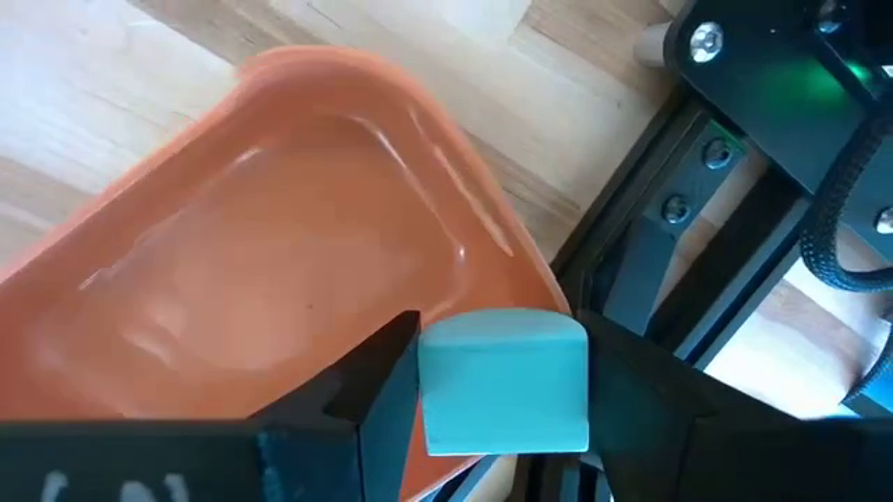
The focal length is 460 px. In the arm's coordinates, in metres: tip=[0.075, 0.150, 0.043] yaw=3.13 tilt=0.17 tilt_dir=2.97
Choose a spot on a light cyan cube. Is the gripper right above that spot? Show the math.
Light cyan cube: at (505, 366)
Going straight down, the gripper lands at: (496, 333)
Error right in the image ~ -0.003 m
Error up in the image ~ 0.003 m
Image right, in the arm's axes = (cos(yaw), sin(yaw)) = (cos(3.13), sin(3.13)) = (-1.000, 0.012)
Image up, in the arm's axes = (-sin(yaw), cos(yaw)) = (-0.012, -1.000)
Move = error right * image right + error up * image up = -0.003 * (-1.000, 0.012) + 0.003 * (-0.012, -1.000) = (0.003, -0.003) m
Target = tip + move = (0.075, 0.150) + (0.003, -0.003) = (0.078, 0.147) m
Distance to move = sqrt(0.003**2 + (-0.003)**2) = 0.004 m
Lined up (within 0.02 m)? 0.004 < 0.02, so yes
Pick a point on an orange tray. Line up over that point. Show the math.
Orange tray: at (251, 265)
Going straight down, the gripper lands at: (496, 333)
Error right in the image ~ -0.068 m
Error up in the image ~ 0.000 m
Image right, in the arm's axes = (cos(yaw), sin(yaw)) = (cos(3.13), sin(3.13)) = (-1.000, 0.012)
Image up, in the arm's axes = (-sin(yaw), cos(yaw)) = (-0.012, -1.000)
Move = error right * image right + error up * image up = -0.068 * (-1.000, 0.012) + 0.000 * (-0.012, -1.000) = (0.068, -0.001) m
Target = tip + move = (0.075, 0.150) + (0.068, -0.001) = (0.143, 0.149) m
Distance to move = sqrt(0.068**2 + (-0.001)**2) = 0.068 m
Lined up before the move (within 0.02 m)? 0.068 >= 0.02, so no
